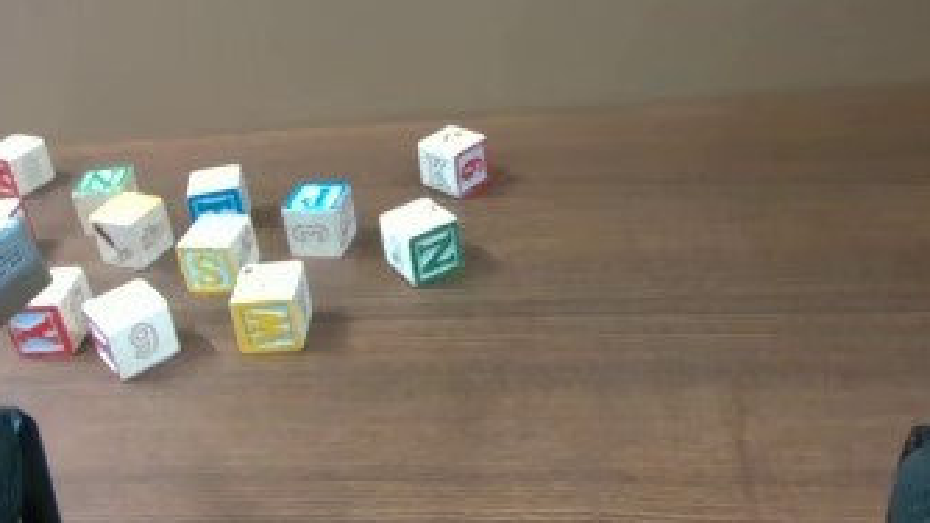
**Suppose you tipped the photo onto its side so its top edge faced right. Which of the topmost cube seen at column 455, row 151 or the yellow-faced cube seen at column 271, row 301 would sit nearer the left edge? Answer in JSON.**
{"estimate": "the yellow-faced cube"}

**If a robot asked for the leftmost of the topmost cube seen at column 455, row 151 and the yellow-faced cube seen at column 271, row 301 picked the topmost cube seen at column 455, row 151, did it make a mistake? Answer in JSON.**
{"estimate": "yes"}

